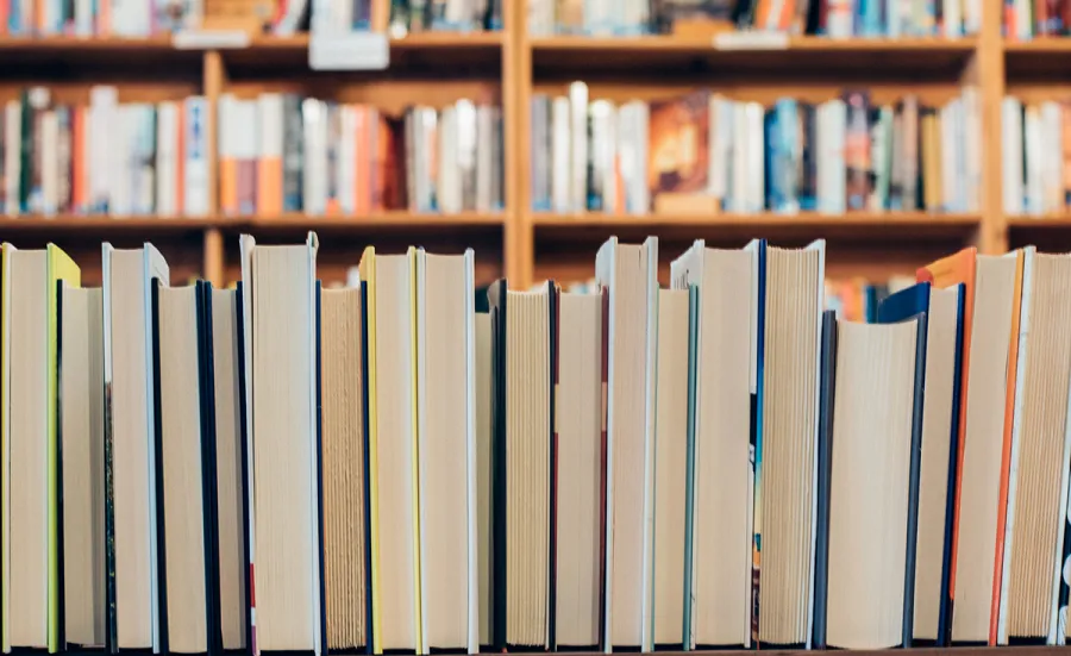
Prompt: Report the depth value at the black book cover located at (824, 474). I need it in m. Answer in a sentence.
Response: Its depth is about 0.98 m.

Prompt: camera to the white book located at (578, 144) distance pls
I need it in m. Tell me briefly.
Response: 2.68 m.

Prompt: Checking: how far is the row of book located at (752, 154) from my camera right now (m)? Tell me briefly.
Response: Roughly 2.70 m from the viewpoint.

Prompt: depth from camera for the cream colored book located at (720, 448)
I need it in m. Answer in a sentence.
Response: I'd estimate 0.98 m.

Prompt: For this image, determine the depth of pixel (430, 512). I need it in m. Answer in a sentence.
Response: Pixel (430, 512) sits about 0.98 m away.

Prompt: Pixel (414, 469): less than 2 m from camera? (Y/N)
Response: Y.

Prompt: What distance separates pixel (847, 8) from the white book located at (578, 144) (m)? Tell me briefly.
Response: 0.53 m

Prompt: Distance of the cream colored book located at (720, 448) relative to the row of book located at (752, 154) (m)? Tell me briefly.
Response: roughly 1.77 m

